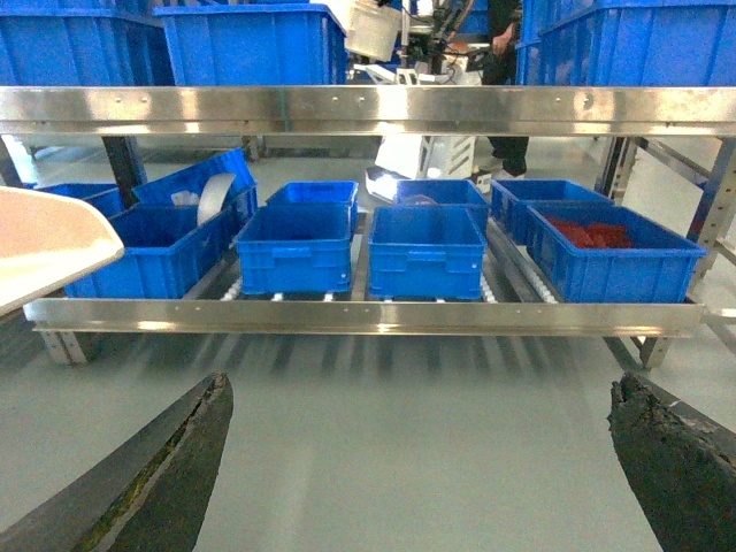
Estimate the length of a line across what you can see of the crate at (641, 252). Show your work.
Real size: about 48.5 cm
Opposite edges: (528, 251), (705, 254)
Size in the image = sqrt((705 - 528)^2 + (254 - 251)^2) = 177 px
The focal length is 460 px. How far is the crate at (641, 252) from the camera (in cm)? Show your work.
Depth = focal length * real size / size in the image = 460 * 48.5 / 177 = 126.0 cm
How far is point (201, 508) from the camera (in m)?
0.089
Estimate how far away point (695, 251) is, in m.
1.154
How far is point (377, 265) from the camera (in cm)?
125.9
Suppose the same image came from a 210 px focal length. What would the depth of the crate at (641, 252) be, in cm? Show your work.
Depth = focal length * real size / size in the image = 210 * 48.5 / 177 = 57.5 cm
